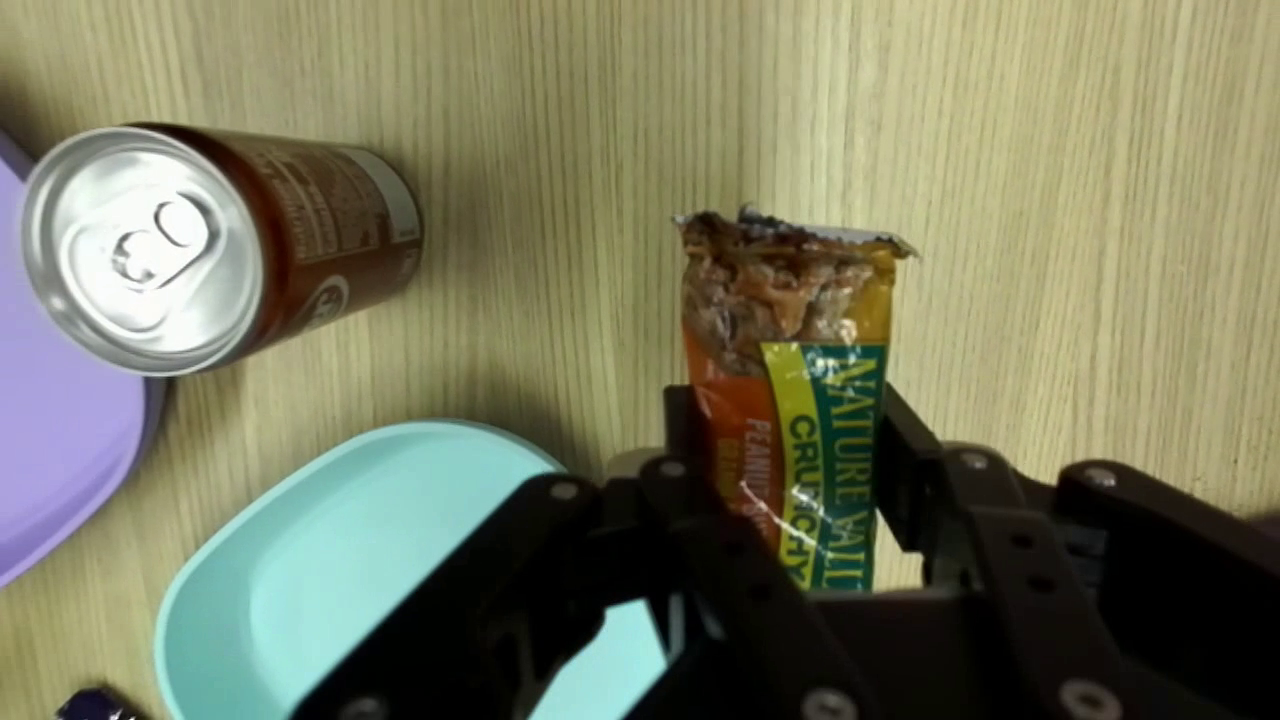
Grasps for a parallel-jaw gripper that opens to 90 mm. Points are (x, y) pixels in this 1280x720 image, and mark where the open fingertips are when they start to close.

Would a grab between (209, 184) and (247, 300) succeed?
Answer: No

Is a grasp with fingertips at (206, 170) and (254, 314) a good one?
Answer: No

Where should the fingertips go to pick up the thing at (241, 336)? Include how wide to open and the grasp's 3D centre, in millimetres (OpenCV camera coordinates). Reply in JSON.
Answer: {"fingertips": [[188, 84], [265, 389]], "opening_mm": 78, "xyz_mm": [-108, -28, 188]}

